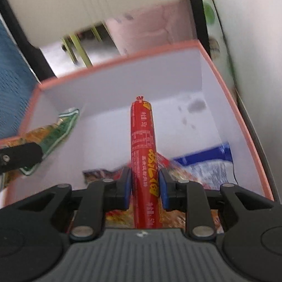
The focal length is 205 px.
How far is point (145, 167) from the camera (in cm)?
12.9
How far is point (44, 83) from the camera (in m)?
0.314
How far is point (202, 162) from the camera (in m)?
0.263
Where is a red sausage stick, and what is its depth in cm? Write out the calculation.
Pixel: (143, 140)
Endpoints: (131, 163), (157, 161)
Size in the image = sqrt((157 - 131)^2 + (163 - 161)^2) = 26 px
True size: about 1.7 cm
Depth = focal length * true size / size in the image = 205 * 1.7 / 26 = 13.4 cm
